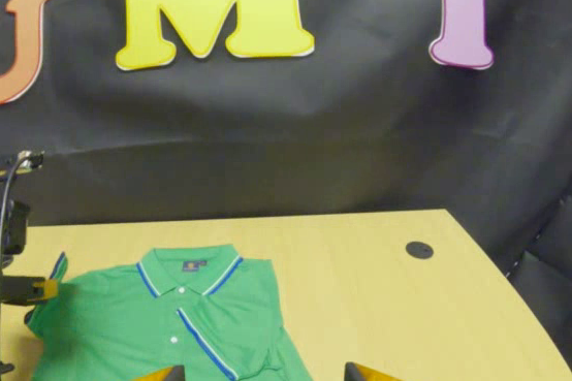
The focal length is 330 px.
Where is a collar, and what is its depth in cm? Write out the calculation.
Pixel: (163, 273)
Opposite edges: (140, 274), (235, 268)
Size in pixels = √((235 - 140)² + (274 - 268)²) = 95 px
True size ≈ 16.2 cm
Depth = focal length · true size / size in pixels = 330 · 16.2 / 95 = 56.3 cm
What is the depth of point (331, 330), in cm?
42.4
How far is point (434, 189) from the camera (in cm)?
65.7
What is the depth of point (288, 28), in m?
0.47
